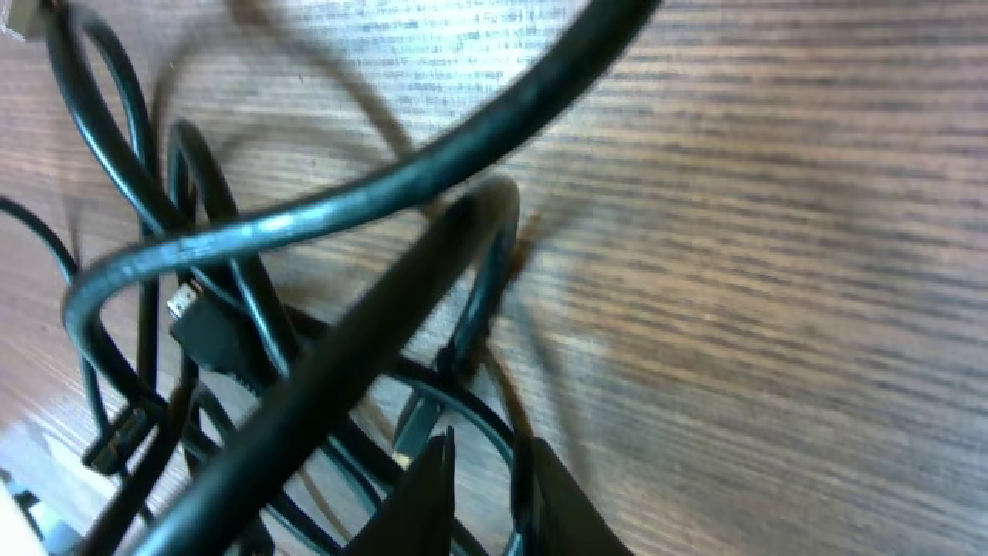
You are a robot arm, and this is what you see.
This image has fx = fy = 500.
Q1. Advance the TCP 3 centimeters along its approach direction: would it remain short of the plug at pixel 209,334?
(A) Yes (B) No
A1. A

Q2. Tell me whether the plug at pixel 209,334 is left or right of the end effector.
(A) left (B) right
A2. A

